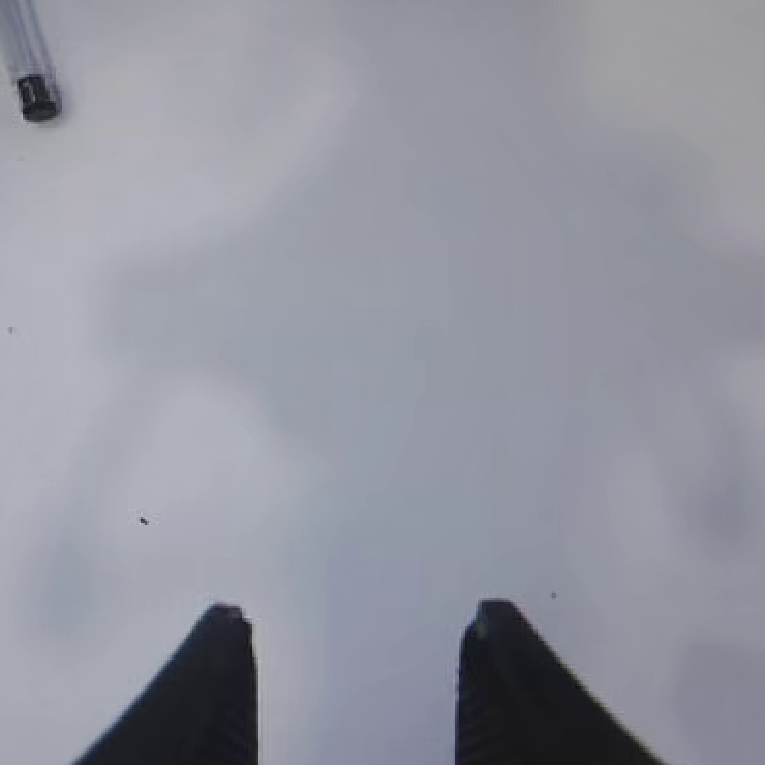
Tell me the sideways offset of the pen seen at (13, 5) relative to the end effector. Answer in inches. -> From here, 3.2 in left.
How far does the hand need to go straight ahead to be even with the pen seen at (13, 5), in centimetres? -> 17.4 cm in the pointing direction.
